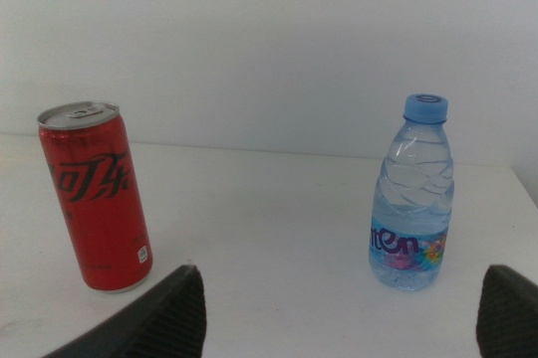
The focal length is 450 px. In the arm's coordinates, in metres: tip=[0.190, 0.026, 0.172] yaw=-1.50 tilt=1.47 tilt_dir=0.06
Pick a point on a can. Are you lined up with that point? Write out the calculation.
Can: pixel (97, 199)
Where the gripper would land, going straight down: below the picture
Gap right in the picture ≈ -0.163 m
Gap up in the picture ≈ 0.197 m
Picture right, in the arm's axes = (cos(yaw), sin(yaw)) = (cos(-1.50), sin(-1.50)) = (0.071, -0.997)
Picture up, in the arm's axes = (-sin(yaw), cos(yaw)) = (0.997, 0.071)
Move = gap right · picture right + gap up · picture up = -0.163 · (0.071, -0.997) + 0.197 · (0.997, 0.071) = (0.185, 0.176) m
Target = tip + move = (0.190, 0.026) + (0.185, 0.176) = (0.375, 0.202) m
Distance to move = √(0.185² + 0.176²) = 0.255 m
Lined up (within 0.02 m)? 0.255 ≥ 0.02, so no
